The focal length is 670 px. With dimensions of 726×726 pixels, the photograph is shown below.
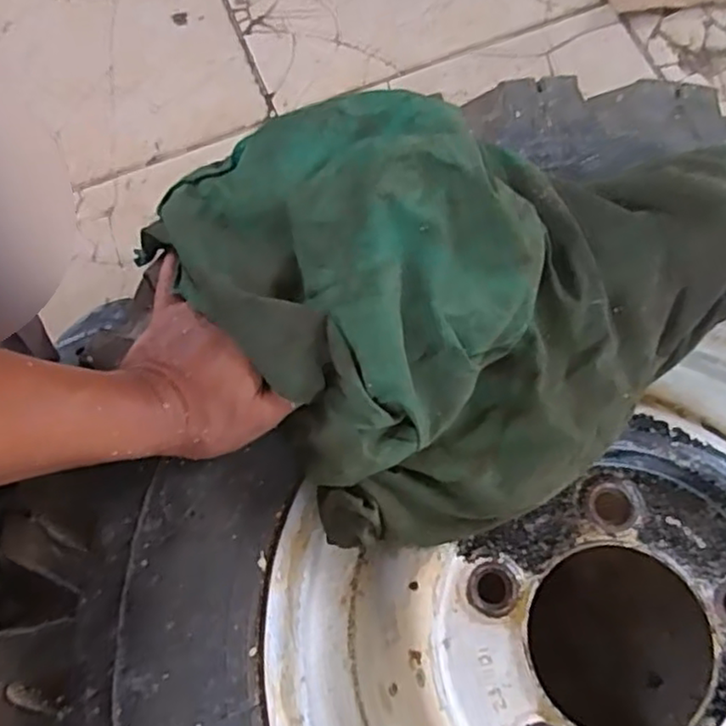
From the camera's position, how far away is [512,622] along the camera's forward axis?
444 millimetres

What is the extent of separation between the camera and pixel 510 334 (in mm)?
409

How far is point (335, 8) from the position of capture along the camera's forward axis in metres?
0.746

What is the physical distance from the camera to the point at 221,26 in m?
0.742

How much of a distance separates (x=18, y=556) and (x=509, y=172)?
0.382 m

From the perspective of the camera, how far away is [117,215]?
687 mm

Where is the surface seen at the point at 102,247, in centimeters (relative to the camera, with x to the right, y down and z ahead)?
(-27.5, -12.1, 68.1)

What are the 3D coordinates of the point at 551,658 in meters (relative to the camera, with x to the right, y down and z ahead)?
(0.160, 0.256, 0.612)

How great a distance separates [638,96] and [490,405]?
26.5 centimetres

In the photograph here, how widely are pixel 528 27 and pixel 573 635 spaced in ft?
2.056

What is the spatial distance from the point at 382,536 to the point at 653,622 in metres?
0.305

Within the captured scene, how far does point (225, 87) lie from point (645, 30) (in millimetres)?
472

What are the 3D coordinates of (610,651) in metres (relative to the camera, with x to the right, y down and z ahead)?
(0.207, 0.244, 0.601)

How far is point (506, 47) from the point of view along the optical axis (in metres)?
0.744

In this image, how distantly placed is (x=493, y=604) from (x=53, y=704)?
27.1cm

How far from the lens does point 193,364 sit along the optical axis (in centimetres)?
38.6

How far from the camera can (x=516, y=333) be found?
41.0cm

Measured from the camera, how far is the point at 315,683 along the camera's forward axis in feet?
1.456
